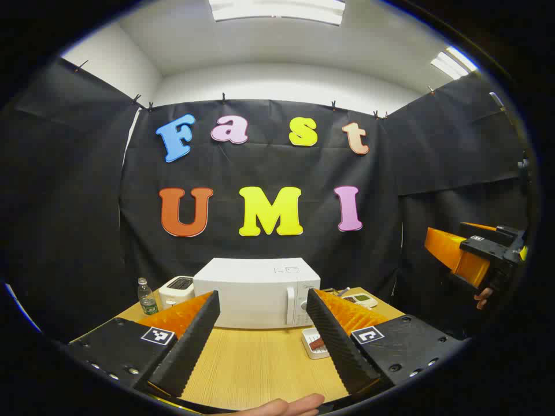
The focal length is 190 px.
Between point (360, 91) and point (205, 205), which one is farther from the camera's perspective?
point (360, 91)

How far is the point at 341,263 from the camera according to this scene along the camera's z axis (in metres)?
0.95

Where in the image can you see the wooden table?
(256, 364)

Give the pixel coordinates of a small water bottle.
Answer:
[147, 296]

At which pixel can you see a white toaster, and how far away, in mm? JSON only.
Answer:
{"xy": [177, 289], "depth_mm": 520}

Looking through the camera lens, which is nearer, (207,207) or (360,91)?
(207,207)

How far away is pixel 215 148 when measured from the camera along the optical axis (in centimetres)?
95.6

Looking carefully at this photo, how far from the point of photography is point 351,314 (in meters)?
0.10

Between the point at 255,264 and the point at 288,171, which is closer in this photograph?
the point at 255,264

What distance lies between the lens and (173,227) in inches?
33.75

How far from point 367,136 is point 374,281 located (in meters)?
1.07

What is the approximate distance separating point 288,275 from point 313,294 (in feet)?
1.42

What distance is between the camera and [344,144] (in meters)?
1.04

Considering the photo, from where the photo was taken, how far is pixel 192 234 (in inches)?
34.49

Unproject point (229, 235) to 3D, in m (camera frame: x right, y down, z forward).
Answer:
(-0.247, 0.160, 0.915)

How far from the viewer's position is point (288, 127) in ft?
3.37

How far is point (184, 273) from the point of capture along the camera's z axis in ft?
2.76

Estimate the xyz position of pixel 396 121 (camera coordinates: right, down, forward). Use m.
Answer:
(0.863, -0.700, 0.972)

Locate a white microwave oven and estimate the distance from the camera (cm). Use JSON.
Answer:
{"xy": [256, 292], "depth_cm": 48.8}

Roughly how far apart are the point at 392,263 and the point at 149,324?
126.0cm

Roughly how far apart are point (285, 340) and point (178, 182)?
3.164 ft
